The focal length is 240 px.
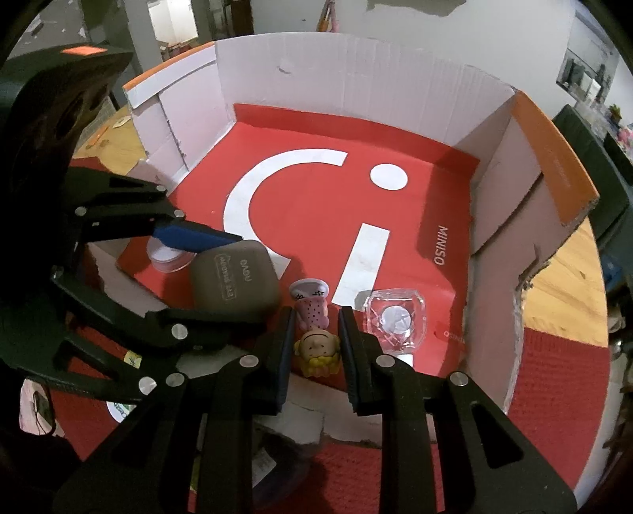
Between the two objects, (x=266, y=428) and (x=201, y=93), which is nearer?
(x=266, y=428)

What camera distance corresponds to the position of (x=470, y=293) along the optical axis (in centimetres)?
13.8

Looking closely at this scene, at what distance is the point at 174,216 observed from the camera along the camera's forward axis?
0.409 feet

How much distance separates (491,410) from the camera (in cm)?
4.6

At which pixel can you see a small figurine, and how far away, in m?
(318, 348), 0.098 m

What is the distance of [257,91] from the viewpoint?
0.203m

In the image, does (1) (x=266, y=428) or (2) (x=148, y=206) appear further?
(2) (x=148, y=206)

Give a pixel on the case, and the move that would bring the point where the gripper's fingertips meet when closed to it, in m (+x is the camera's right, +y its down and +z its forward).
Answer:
[234, 280], offset (-0.044, -0.021, -0.004)

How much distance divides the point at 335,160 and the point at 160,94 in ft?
0.551

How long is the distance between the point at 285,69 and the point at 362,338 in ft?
0.730

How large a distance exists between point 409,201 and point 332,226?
67 millimetres

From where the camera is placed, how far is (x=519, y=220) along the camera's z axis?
0.103 m

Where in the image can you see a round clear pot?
[166, 257]

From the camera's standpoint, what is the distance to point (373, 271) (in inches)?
5.98

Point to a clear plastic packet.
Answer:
(395, 318)

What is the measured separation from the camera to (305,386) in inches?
4.25

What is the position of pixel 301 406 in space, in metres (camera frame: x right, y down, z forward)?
(-0.005, 0.063, 0.084)

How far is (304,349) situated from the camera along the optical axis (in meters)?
0.099

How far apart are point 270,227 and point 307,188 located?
46mm

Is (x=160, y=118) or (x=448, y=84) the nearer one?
(x=448, y=84)

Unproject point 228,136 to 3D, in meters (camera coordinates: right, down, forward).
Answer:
(-0.094, -0.127, 0.235)
